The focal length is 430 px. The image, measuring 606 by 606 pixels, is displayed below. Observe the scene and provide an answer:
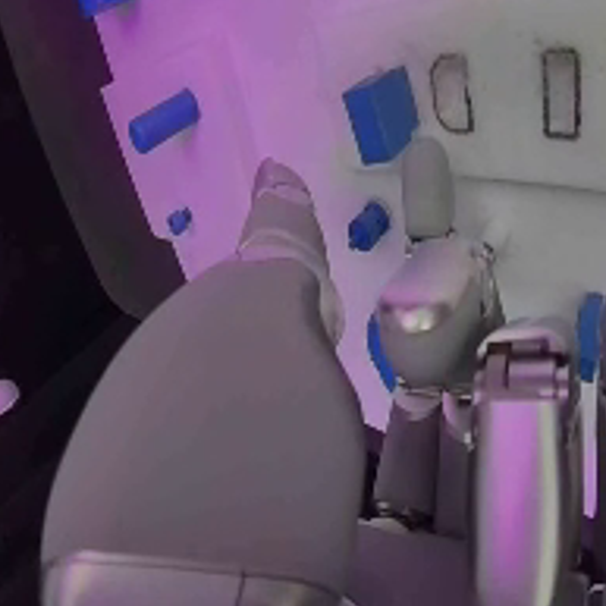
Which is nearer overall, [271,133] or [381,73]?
[381,73]

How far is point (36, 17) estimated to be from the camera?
13.26 inches

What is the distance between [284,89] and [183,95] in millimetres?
58

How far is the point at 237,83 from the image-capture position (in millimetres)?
204

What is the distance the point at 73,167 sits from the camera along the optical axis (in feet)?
1.398

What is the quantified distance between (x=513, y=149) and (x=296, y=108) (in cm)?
10.0

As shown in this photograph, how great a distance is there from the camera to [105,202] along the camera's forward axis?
0.407 m

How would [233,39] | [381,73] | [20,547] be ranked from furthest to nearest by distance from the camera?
[20,547] → [233,39] → [381,73]

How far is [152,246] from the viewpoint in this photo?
1.236 ft

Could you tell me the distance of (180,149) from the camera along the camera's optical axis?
0.800 feet

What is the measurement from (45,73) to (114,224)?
0.145m

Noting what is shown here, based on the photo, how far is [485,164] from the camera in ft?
0.450

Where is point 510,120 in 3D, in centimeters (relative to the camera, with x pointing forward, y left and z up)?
(12.3, -6.6, 4.7)

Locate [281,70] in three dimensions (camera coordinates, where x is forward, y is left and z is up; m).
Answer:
(0.185, 0.011, 0.084)

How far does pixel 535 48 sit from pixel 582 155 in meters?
0.031

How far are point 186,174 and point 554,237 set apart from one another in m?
0.200

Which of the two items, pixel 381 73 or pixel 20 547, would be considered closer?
pixel 381 73

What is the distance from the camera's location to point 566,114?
11.0 cm

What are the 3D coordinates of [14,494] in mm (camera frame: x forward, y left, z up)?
(789, 624, -327)

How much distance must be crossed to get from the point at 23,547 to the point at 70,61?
780 millimetres

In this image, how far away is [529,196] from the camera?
13.9cm

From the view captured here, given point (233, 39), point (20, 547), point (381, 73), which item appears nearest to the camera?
point (381, 73)

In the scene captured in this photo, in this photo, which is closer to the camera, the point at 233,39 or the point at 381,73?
the point at 381,73
